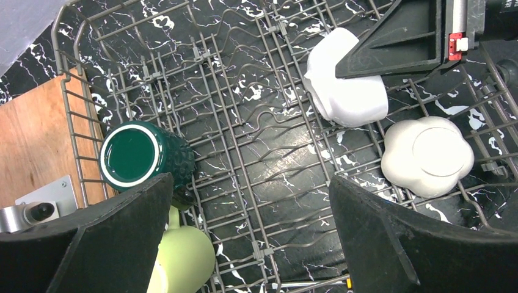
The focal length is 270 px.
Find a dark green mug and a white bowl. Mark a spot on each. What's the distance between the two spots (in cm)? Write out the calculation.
Dark green mug: at (145, 152), depth ≈ 28.7 cm
White bowl: at (427, 160), depth ≈ 28.4 cm
Difference across the image ≈ 30.7 cm
Depth difference = 28.7 - 28.4 = 0.3 cm
Distance = √(difference across the image² + depth difference²) = √(30.7² + 0.3²) = 30.7 cm
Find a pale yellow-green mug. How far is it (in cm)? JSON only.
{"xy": [186, 256], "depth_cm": 27.5}
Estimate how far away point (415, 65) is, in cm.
20.6
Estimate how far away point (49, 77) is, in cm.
45.0
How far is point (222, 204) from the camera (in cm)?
35.9
